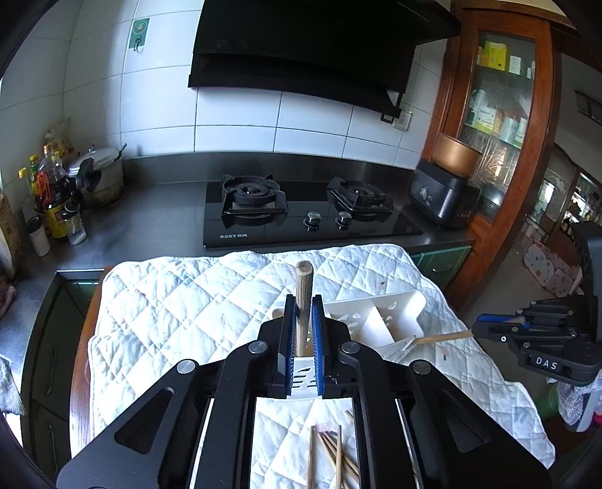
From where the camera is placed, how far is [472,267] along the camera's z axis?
92.1cm

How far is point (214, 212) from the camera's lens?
654 mm

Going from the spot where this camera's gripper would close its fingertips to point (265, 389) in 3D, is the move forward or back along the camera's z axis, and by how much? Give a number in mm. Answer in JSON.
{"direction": "back", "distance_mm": 70}

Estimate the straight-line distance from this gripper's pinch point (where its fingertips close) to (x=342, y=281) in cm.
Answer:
35.8

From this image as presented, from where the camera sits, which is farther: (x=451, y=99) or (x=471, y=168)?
(x=451, y=99)

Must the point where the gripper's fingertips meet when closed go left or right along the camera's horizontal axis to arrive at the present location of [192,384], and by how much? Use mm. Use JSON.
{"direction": "left", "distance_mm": 33}

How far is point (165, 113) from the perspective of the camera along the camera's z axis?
2.158ft

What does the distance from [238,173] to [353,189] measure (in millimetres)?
466

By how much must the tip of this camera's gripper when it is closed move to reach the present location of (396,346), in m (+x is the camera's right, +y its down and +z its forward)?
(0.099, 0.076, 0.087)

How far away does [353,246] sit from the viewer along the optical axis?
0.596 m

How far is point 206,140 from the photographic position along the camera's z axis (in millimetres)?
785

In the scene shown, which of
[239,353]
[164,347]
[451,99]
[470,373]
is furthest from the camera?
[451,99]

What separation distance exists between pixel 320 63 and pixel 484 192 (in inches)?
38.08

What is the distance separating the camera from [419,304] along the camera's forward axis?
0.270 metres

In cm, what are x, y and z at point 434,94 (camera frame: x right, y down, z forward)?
(72.0, -82.1, 93.4)

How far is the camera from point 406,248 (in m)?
0.696

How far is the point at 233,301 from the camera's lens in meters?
0.386

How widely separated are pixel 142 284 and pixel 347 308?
38.0 cm

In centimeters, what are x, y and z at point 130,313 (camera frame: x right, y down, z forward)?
(-30.1, 12.2, 30.6)

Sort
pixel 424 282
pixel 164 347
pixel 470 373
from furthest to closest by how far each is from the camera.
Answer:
pixel 424 282, pixel 470 373, pixel 164 347

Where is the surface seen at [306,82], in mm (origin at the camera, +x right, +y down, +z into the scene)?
(10, -600, 717)

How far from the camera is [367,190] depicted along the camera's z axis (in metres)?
0.896

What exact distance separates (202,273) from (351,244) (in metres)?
0.409

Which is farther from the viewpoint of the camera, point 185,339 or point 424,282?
point 424,282

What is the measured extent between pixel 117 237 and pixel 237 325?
0.451 m

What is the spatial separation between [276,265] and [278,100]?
68.0cm

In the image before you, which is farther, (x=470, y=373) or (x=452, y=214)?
(x=452, y=214)
